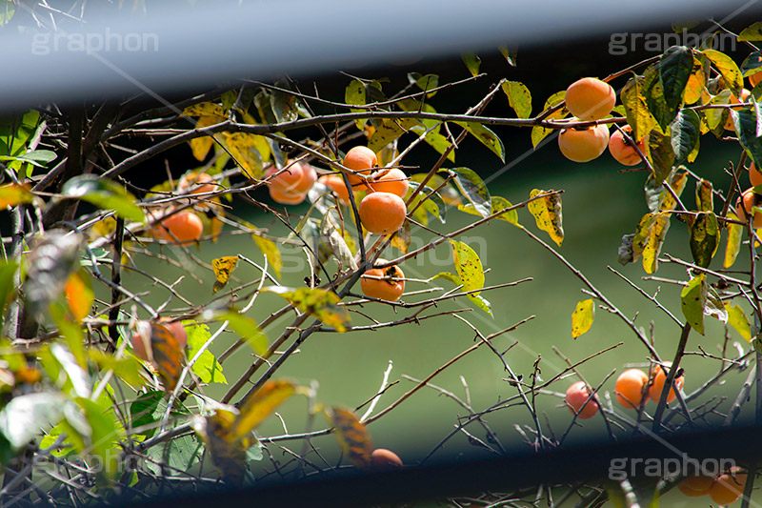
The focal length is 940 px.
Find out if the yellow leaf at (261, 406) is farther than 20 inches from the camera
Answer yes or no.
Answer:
Yes.
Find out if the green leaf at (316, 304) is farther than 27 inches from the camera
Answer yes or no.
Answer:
Yes.
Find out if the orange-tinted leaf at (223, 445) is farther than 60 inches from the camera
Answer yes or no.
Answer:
No.
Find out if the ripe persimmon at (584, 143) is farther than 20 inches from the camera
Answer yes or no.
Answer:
Yes.
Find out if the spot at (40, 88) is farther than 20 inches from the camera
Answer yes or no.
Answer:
Yes.
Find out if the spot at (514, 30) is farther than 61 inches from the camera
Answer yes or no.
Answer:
No.
